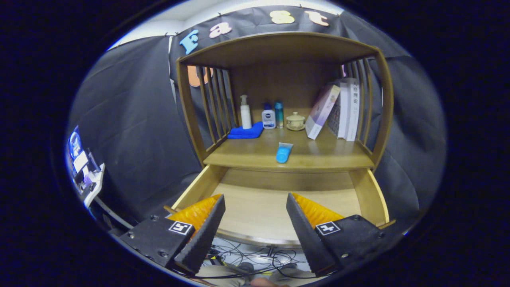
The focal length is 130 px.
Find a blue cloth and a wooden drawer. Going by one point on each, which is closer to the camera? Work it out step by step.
Blue cloth: at (252, 132), depth ≈ 52.4 cm
Wooden drawer: at (255, 223), depth ≈ 27.9 cm
Compare the depths: 27.9 < 52.4
Closer: wooden drawer
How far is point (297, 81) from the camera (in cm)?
49.4
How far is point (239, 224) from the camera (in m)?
0.278
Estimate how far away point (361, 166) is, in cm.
25.9
